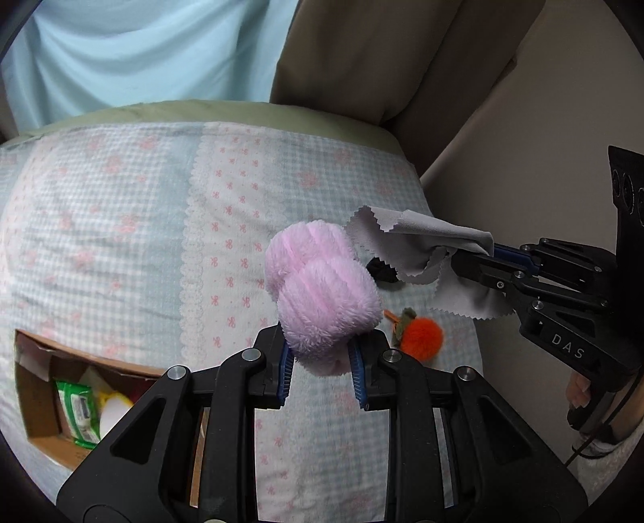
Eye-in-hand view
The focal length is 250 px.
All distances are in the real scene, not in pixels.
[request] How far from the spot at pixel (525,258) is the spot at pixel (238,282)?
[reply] The 3D distance between the spot at pixel (238,282) and the spot at pixel (525,258) comes to 0.350 m.
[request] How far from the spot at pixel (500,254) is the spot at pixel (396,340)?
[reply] The 3D distance between the spot at pixel (396,340) and the spot at pixel (500,254) comes to 0.286 m.
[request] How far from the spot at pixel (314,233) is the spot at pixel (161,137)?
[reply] The 3D distance between the spot at pixel (161,137) and the spot at pixel (314,233) comes to 0.518 m.
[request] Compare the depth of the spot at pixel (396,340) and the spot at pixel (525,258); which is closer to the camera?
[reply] Looking at the spot at pixel (396,340) and the spot at pixel (525,258), the camera sits closer to the spot at pixel (525,258).
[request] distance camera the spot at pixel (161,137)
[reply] The spot at pixel (161,137) appears at a camera distance of 0.413 m.
